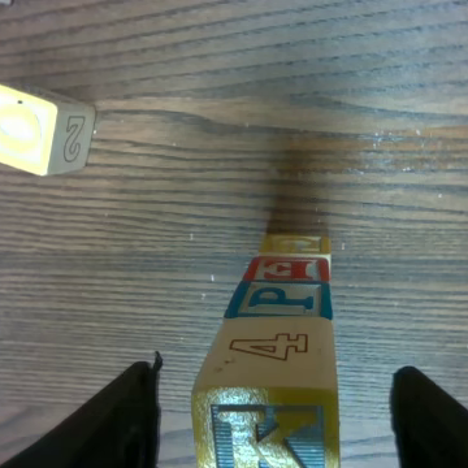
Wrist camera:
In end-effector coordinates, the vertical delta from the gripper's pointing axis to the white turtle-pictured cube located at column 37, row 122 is 42 mm up.
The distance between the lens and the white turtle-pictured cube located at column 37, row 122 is 164 mm.
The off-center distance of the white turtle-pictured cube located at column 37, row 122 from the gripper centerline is 98 mm to the left.
